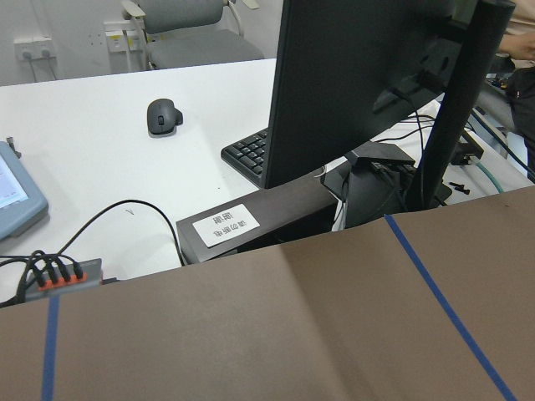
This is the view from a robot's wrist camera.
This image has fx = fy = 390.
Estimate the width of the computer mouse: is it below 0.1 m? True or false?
true
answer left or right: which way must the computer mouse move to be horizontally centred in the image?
right
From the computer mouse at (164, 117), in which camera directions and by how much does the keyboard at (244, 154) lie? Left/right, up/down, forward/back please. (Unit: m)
0.165 to the right, 0.082 down, 0.055 back
